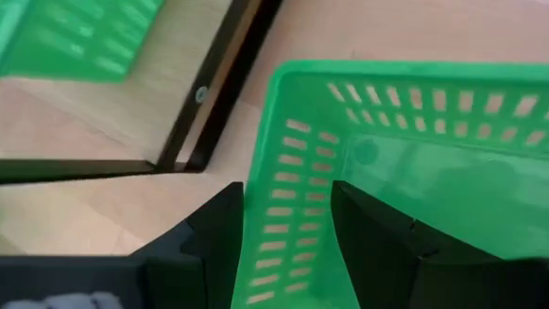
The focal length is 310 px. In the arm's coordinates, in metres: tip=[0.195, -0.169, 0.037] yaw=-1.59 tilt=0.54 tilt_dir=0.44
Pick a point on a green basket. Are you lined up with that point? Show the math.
Green basket: pixel (433, 132)
Where the gripper would land: (289, 191)
Error right in the picture ≈ 0.055 m
Error up in the picture ≈ 0.022 m
Picture right, in the arm's axes = (cos(yaw), sin(yaw)) = (cos(-1.59), sin(-1.59)) = (-0.019, -1.000)
Picture up, in the arm's axes = (-sin(yaw), cos(yaw)) = (1.000, -0.019)
Move = error right × picture right + error up × picture up = 0.055 × (-0.019, -1.000) + 0.022 × (1.000, -0.019) = (0.021, -0.055) m
Target = tip + move = (0.195, -0.169) + (0.021, -0.055) = (0.216, -0.224) m
Distance to move = √(0.021² + (-0.055)²) = 0.059 m
Lined up (within 0.02 m)? 0.059 ≥ 0.02, so no
